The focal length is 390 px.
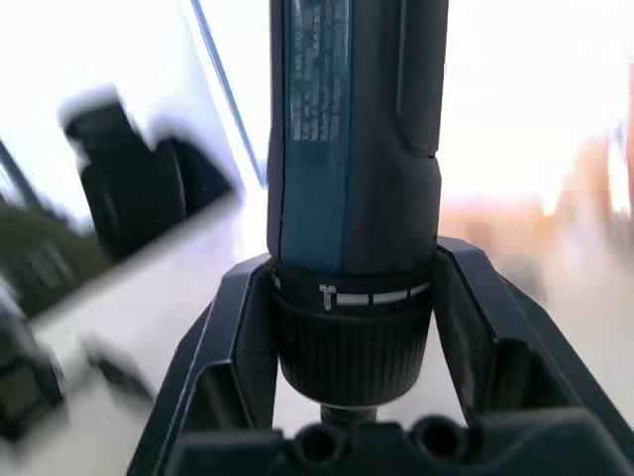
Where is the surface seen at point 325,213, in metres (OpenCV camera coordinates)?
(0.001, -0.004, 0.072)

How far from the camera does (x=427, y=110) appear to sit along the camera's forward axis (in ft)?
0.231

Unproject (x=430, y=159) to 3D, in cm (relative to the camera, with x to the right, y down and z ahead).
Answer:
(2.2, -1.5, 7.4)

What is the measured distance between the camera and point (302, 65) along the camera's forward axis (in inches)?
2.68

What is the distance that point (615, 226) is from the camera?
14.56 inches

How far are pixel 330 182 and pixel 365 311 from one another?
0.026 metres

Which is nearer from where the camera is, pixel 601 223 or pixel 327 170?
pixel 327 170

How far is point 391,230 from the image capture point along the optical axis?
0.072 meters

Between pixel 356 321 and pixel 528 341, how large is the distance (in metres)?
0.030

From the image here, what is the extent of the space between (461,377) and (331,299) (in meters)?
0.028

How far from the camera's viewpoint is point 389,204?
0.071 meters

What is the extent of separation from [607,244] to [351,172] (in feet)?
1.387

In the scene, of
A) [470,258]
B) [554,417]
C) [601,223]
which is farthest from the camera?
[601,223]

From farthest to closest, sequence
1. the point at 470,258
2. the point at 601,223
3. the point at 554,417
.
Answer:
the point at 601,223, the point at 470,258, the point at 554,417

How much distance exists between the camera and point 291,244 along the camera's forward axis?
0.076 m

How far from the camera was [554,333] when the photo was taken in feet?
0.204

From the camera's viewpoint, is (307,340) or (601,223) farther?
(601,223)

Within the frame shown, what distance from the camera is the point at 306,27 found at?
66 millimetres

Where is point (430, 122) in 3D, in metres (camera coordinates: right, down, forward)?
(0.021, -0.021, 0.072)

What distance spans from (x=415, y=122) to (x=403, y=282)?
0.030 metres

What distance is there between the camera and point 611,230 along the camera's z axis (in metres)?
0.375

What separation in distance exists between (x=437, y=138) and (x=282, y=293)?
4.4cm
